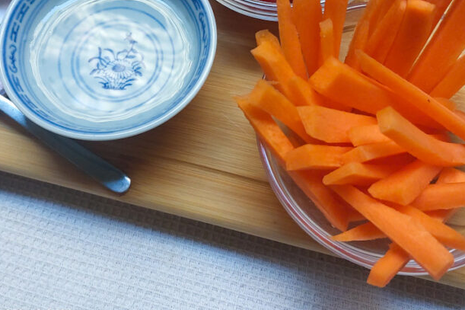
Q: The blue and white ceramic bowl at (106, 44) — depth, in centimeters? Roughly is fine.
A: 41cm.
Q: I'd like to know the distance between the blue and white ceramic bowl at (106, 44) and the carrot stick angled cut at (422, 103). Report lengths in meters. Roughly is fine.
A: 0.17m.
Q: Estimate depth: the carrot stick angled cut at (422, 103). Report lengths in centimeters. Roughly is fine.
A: 33cm.
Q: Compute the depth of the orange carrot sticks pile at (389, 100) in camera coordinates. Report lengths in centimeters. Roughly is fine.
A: 33cm.
